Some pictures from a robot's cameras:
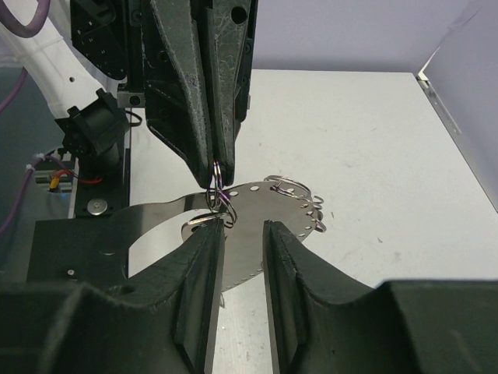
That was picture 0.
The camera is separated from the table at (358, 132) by 733 mm.
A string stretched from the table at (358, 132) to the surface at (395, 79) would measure 252 mm.
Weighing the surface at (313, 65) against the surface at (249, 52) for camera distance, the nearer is the surface at (249, 52).
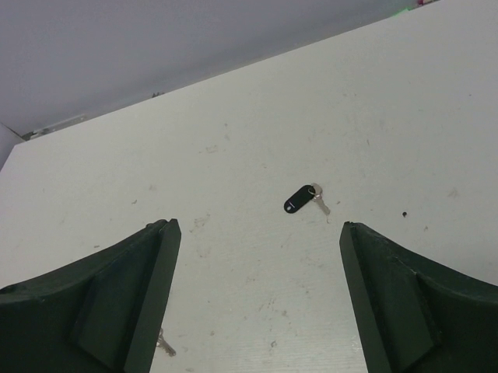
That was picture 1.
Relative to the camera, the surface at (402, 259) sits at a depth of 96 mm.
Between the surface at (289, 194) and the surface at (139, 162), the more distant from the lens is the surface at (139, 162).
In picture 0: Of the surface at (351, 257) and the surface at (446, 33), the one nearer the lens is the surface at (351, 257).
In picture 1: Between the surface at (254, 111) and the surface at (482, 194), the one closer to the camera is the surface at (482, 194).
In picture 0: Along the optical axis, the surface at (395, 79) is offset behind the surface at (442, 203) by 200 mm.
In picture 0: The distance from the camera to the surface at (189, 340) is 75 mm.
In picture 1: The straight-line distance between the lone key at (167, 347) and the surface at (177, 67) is 568 mm.
